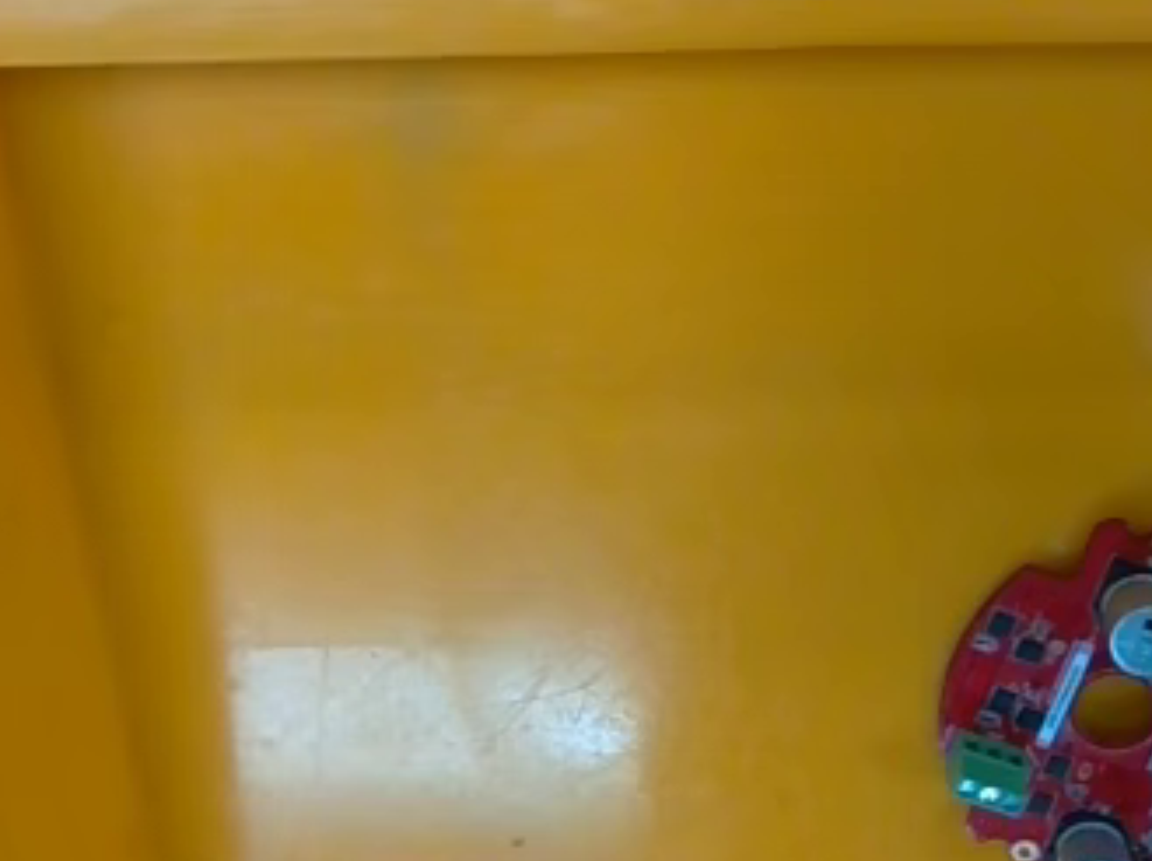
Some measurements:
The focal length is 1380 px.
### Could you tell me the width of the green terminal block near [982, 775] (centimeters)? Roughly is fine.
2 centimeters.

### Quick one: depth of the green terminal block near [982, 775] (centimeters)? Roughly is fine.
30 centimeters.

